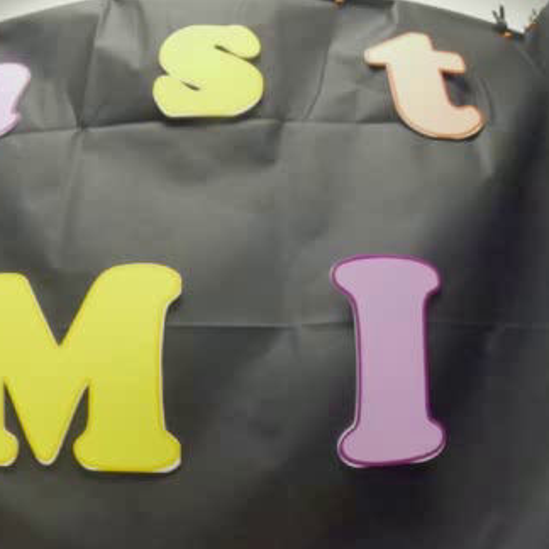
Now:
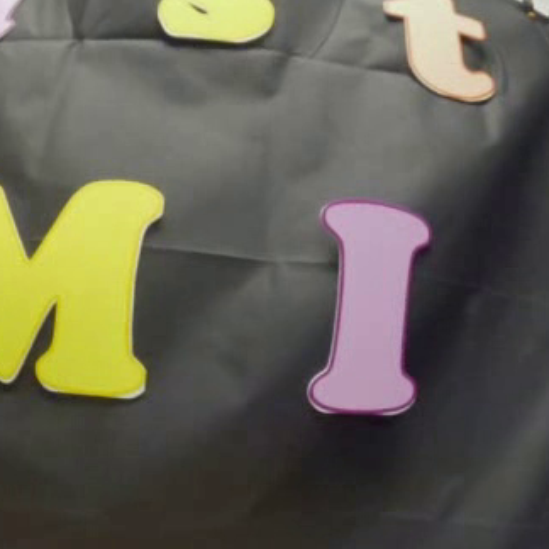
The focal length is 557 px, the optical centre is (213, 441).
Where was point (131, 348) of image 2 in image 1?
[163, 423]
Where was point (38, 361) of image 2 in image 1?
[75, 442]
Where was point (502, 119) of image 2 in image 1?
[494, 149]
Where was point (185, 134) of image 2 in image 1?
[194, 212]
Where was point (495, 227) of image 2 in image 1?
[501, 265]
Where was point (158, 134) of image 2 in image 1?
[168, 215]
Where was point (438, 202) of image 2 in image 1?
[443, 245]
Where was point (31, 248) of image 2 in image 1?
[59, 335]
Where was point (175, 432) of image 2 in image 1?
[213, 500]
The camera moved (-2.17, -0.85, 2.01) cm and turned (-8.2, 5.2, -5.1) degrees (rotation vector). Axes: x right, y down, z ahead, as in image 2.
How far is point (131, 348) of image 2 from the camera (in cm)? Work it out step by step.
Same point in image 1: (163, 423)
Lens distortion: too large to triangulate
Depth by eye ≈ 75.8 cm
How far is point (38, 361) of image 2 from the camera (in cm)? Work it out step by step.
Same point in image 1: (75, 442)
Lens distortion: too large to triangulate
Depth by eye ≈ 75.7 cm
